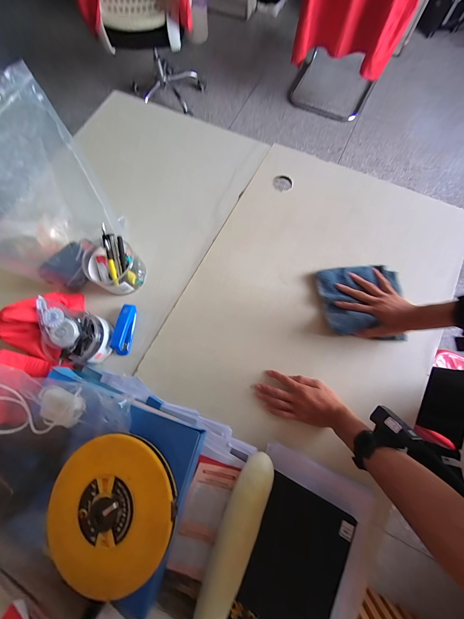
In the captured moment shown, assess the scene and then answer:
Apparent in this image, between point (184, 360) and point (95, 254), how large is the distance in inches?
13.77

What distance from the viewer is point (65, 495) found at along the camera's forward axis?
0.349m

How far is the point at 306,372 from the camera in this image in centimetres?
56.4

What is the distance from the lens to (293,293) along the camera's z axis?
0.595 m

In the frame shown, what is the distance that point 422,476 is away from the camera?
1.088 ft

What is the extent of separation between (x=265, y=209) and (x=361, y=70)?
2.102 metres

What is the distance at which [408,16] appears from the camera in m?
1.499

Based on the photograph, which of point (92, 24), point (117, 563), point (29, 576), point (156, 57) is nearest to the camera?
point (117, 563)

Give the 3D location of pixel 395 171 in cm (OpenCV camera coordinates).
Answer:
(125.2, -106.1, 182.5)

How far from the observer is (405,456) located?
0.365 meters

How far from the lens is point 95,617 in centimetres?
32.2

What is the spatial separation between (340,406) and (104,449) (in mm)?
424

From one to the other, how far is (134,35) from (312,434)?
239.0cm

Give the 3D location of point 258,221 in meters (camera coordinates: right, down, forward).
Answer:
(0.073, -0.242, 0.650)

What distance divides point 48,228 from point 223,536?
31.04 inches

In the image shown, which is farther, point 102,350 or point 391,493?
point 102,350

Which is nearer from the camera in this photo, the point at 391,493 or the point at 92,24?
the point at 391,493

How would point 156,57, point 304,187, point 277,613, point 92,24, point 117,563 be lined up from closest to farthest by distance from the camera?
point 117,563
point 277,613
point 304,187
point 92,24
point 156,57

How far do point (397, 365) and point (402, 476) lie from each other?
0.282 metres

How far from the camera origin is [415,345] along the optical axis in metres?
0.547

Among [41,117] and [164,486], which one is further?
[41,117]

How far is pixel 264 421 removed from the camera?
52.6cm

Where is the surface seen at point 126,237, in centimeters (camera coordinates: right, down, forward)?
(-29.6, -20.2, 67.1)
